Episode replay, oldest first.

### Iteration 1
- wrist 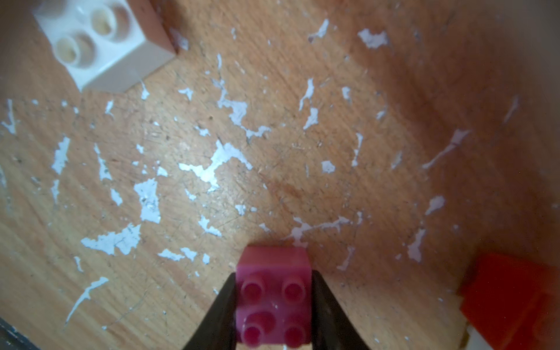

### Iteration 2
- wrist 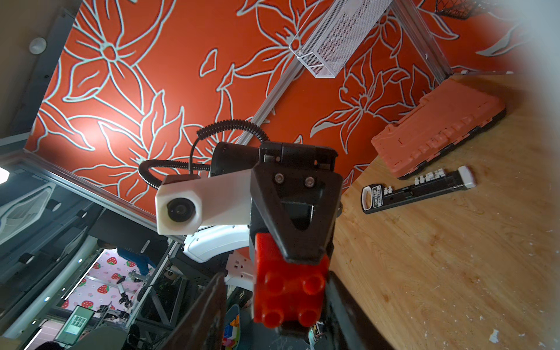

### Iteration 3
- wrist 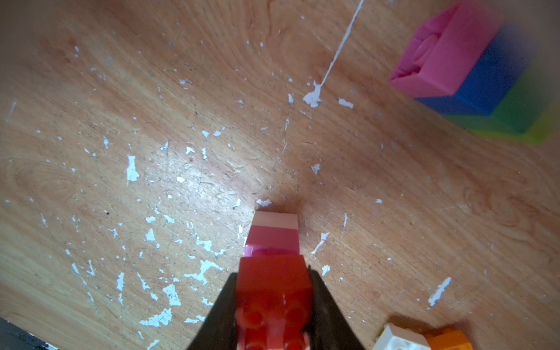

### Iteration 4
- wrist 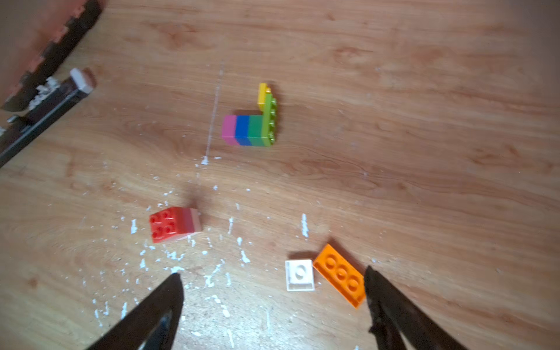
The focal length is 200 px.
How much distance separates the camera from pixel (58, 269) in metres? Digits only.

0.300

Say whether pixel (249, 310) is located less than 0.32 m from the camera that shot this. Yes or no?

Yes

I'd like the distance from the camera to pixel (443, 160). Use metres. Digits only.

0.255

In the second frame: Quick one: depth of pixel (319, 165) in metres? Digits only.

0.168

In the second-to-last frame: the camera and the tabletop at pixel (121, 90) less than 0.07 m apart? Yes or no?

No

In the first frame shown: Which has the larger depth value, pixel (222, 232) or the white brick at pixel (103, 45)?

pixel (222, 232)

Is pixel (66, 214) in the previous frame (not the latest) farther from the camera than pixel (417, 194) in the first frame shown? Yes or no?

Yes

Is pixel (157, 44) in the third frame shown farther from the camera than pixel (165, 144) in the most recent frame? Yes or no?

No

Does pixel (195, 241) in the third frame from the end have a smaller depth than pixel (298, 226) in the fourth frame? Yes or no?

No

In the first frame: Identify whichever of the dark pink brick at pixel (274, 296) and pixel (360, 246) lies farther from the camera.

pixel (360, 246)

